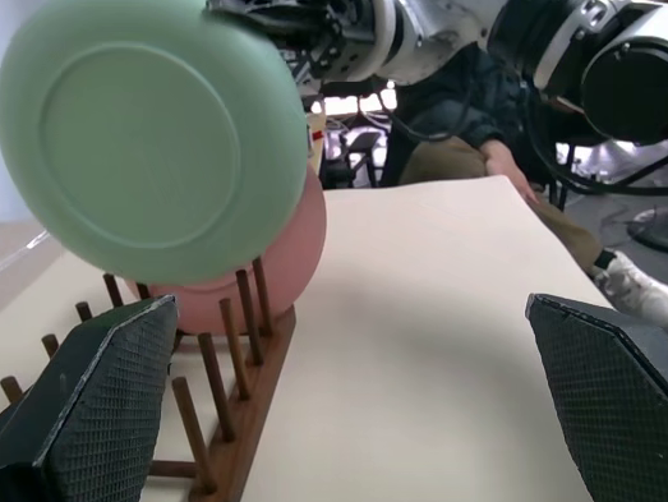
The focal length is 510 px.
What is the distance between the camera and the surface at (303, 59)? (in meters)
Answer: 0.305 m
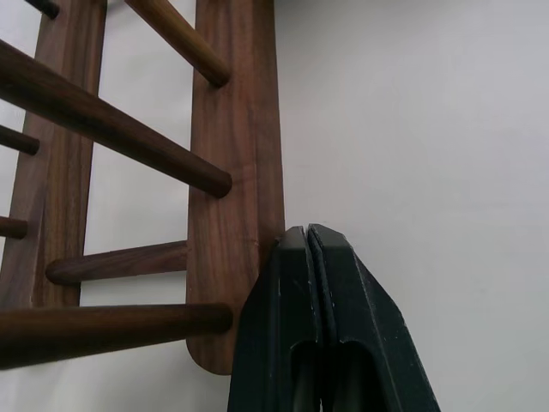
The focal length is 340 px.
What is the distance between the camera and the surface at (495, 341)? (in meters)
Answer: 0.085 m
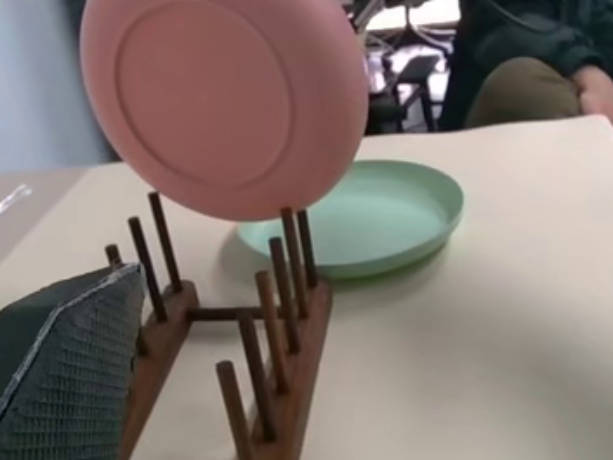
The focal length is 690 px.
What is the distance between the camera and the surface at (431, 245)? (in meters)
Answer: 0.497 m
